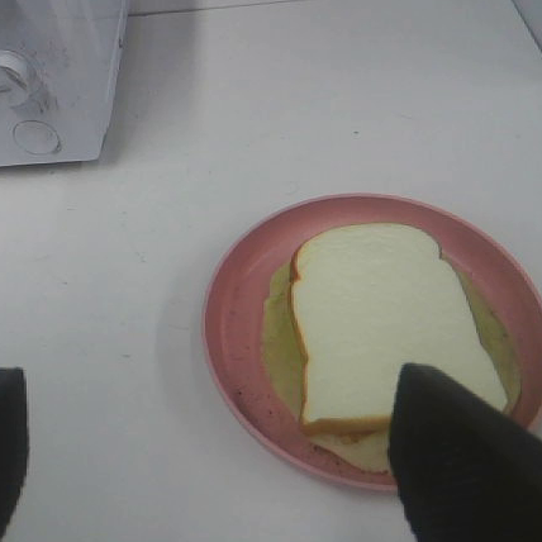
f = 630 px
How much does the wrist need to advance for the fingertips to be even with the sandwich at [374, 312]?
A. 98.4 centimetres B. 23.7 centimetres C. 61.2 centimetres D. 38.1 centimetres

B

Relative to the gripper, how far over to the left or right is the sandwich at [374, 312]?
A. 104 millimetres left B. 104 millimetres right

B

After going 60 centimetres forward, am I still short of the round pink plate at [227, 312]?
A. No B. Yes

A

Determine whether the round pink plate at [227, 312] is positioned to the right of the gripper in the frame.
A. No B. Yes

B

